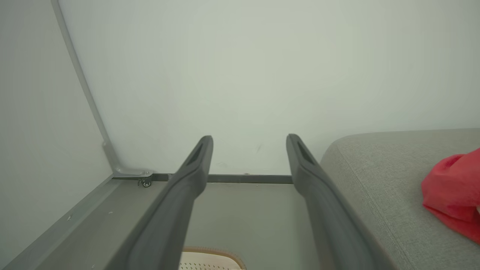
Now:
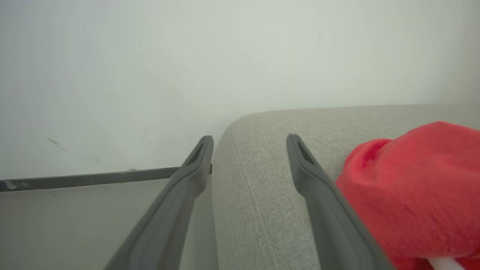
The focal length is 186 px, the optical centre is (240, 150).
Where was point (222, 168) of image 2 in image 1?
[333, 172]
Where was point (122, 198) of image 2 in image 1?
[238, 195]
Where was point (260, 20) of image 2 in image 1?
[358, 63]
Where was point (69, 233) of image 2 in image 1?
[208, 213]
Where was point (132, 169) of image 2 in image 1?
[245, 174]
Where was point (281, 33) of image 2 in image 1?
[375, 70]
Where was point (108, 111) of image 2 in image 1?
[238, 132]
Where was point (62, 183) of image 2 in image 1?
hidden
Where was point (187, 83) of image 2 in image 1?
[295, 112]
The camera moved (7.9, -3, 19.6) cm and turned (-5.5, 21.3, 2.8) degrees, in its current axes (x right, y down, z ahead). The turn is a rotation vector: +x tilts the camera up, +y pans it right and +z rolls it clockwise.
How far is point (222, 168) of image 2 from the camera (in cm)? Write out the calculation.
Same point in image 1: (333, 172)
Lens distortion: small
With the camera's turn undone = (333, 172) rotated by (5.5, -21.3, -2.8) degrees = (257, 150)
Parallax in x = 257 - 222 = 35 px
Pixels from centre = 257 - 240 = 17 px
Depth = (focal length * move right - pixels from centre * move ahead) / parallax = (186 * 7.9 - 17 * 19.6) / 35 = (1469.4 - 333.2) / 35 = 1136.2 / 35 = 32.5 cm
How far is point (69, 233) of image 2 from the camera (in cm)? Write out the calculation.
Same point in image 1: (208, 213)
Lens distortion: too large to triangulate
Depth ~ 50.2 cm
